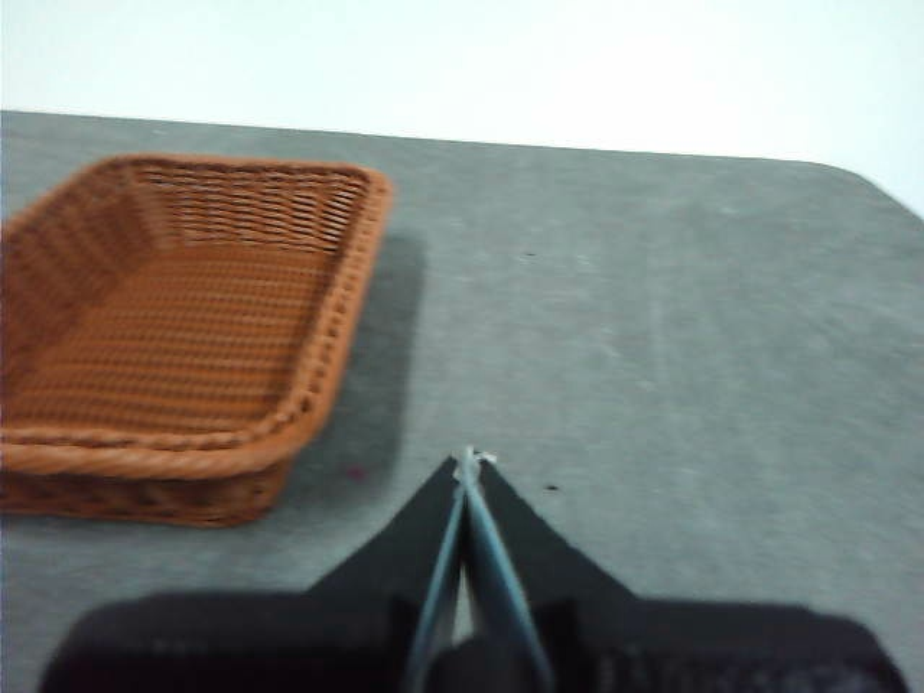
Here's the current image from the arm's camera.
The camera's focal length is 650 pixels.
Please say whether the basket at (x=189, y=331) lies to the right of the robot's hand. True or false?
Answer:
False.
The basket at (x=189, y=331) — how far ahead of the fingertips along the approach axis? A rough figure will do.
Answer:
23 cm.
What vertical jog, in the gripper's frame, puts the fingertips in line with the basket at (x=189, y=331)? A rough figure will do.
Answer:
Down by 5 cm.
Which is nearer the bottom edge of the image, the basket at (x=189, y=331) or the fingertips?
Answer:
The fingertips.
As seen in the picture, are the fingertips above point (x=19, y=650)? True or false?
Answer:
True.
